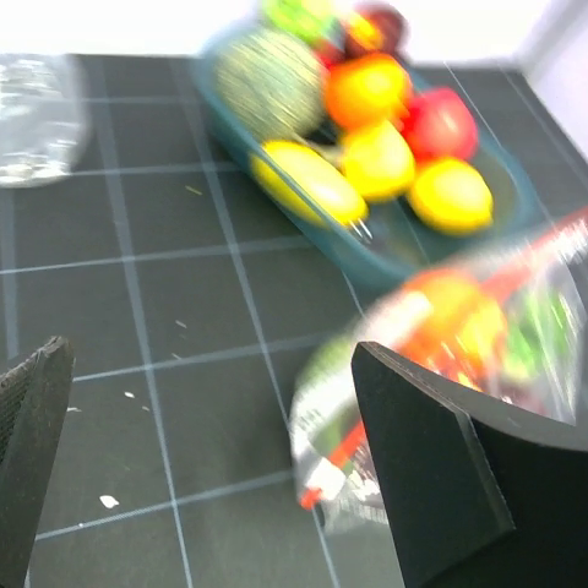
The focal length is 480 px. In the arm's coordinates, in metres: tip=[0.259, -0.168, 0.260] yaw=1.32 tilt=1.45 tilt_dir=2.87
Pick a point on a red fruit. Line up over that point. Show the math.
Red fruit: pixel (439, 125)
Where the gripper would land: (148, 497)
Gap right in the picture ≈ 0.255 m
Gap up in the picture ≈ 0.339 m
Picture right, in the arm's axes = (cos(yaw), sin(yaw)) = (cos(1.32), sin(1.32)) = (0.248, 0.969)
Picture up, in the arm's axes = (-sin(yaw), cos(yaw)) = (-0.969, 0.248)
Move = gap right * picture right + gap up * picture up = 0.255 * (0.248, 0.969) + 0.339 * (-0.969, 0.248) = (-0.265, 0.331) m
Goal = tip + move = (0.259, -0.168) + (-0.265, 0.331) = (-0.006, 0.163) m
Distance to move = sqrt((-0.265)^2 + 0.331^2) = 0.424 m
Lined up already (within 0.02 m)? 0.424 >= 0.02, so no
